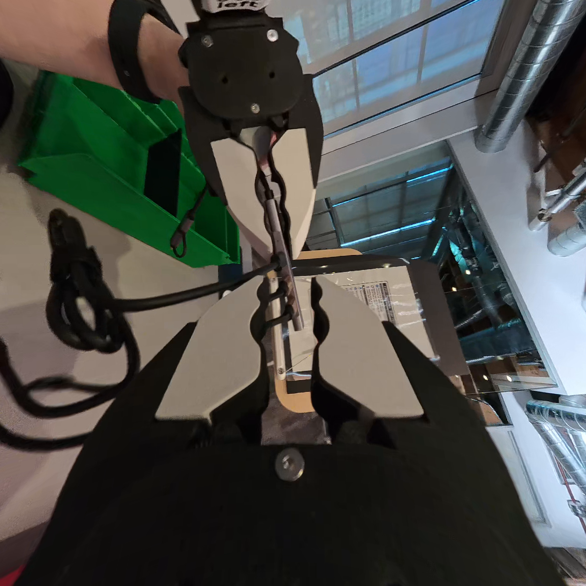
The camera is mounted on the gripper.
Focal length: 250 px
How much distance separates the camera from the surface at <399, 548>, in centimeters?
Estimated at 4.0 centimeters.
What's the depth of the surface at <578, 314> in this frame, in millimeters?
About 2149 millimeters.
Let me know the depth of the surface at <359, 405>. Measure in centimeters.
Close to 6.5 centimeters.
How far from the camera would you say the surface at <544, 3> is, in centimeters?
Approximately 174.1 centimeters.
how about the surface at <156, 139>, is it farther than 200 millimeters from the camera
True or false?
true
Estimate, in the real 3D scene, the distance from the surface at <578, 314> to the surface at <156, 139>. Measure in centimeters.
~326.5 centimeters
